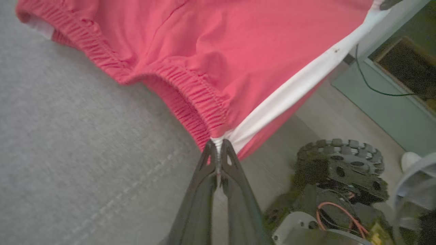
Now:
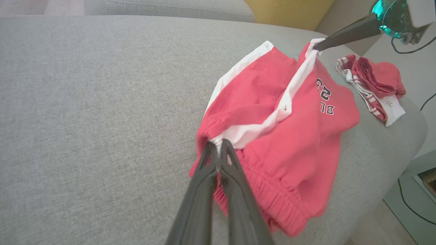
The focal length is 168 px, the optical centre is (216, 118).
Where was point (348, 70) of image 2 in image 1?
out of view
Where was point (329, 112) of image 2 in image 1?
out of view
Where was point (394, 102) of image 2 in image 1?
out of view
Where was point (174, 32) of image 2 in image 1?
out of view
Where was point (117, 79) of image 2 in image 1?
out of view
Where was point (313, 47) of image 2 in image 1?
out of view
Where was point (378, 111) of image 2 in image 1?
out of view
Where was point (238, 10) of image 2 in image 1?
out of view
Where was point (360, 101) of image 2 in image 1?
out of view
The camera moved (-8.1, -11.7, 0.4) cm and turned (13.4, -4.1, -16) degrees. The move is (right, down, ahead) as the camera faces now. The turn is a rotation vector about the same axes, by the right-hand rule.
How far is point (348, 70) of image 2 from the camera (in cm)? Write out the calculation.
In image 1: out of view, so can't triangulate
Estimated depth ≈ 34.2 cm
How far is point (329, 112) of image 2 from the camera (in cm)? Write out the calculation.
In image 1: out of view, so can't triangulate
Estimated depth ≈ 22.3 cm
